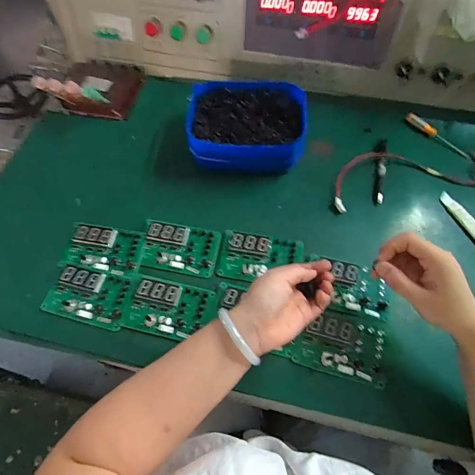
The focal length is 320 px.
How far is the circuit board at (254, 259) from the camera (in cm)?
48.3
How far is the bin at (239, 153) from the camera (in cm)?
56.5
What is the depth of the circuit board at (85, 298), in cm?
46.7
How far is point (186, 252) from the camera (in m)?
0.48
